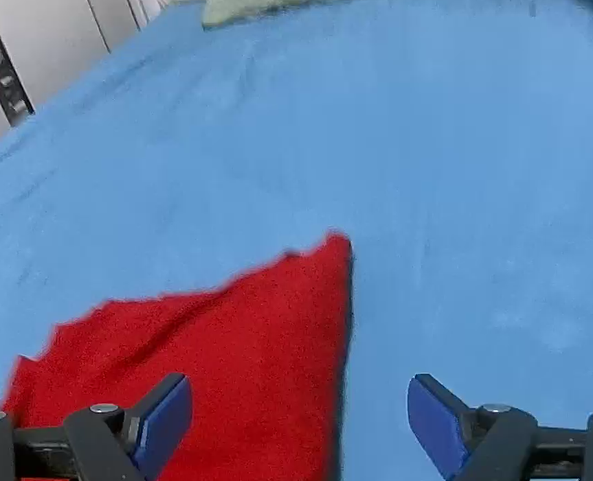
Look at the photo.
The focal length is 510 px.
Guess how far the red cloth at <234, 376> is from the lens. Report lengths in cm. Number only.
30.5

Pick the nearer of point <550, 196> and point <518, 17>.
point <550, 196>

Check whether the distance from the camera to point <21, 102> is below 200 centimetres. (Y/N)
Y

